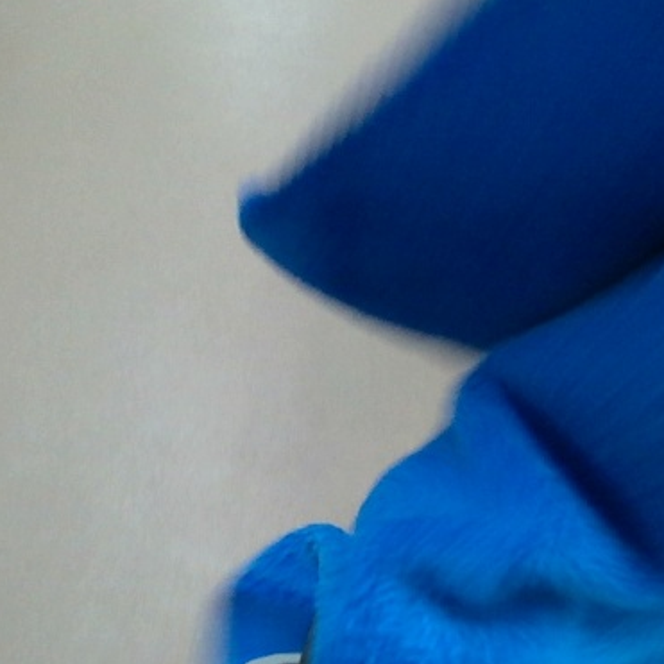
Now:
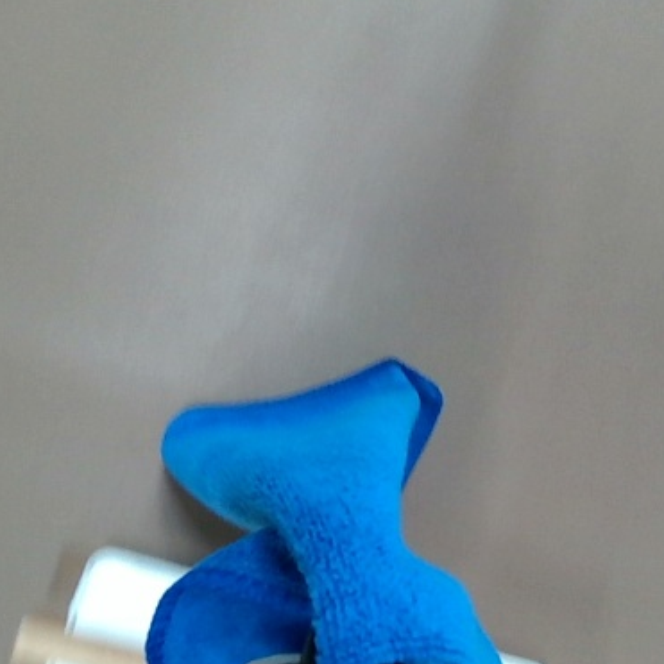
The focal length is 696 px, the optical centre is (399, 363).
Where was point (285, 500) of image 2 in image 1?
moved
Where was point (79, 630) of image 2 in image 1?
out of view
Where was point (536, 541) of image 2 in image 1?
out of view
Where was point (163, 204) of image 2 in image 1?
out of view
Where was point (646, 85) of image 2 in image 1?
[440, 422]
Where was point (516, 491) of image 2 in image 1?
out of view
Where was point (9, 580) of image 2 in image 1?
out of view
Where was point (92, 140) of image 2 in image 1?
out of view
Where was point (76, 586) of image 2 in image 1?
out of view
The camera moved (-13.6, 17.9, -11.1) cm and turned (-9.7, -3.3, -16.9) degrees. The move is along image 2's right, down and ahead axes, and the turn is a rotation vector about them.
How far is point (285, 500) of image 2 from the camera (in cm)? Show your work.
In image 1: it moved, so can't triangulate
Depth by eye ≈ 14.7 cm
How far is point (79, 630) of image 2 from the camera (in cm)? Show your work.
In image 1: out of view, so can't triangulate
Depth by eye ≈ 31.5 cm
